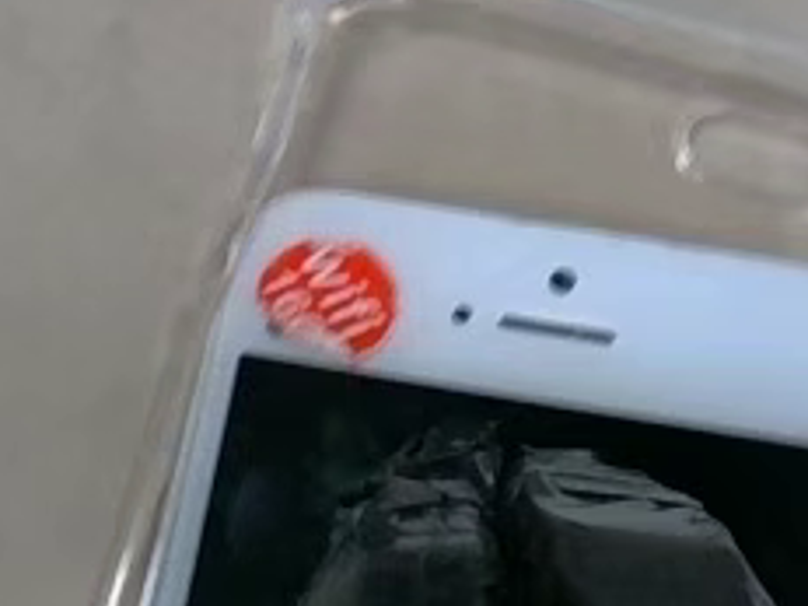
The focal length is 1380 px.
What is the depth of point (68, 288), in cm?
12.6
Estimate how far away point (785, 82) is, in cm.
13.7
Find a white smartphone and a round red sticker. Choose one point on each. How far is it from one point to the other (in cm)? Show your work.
White smartphone: at (564, 341), depth: about 12.0 cm
Round red sticker: at (327, 292), depth: about 12.3 cm
Difference across the image: about 2.1 cm
Depth difference = 12.3 - 12.0 = 0.3 cm
Distance = sqrt(difference across the image^2 + depth difference^2) = sqrt(2.1^2 + 0.3^2) = 2.1 cm
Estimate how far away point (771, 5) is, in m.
0.139
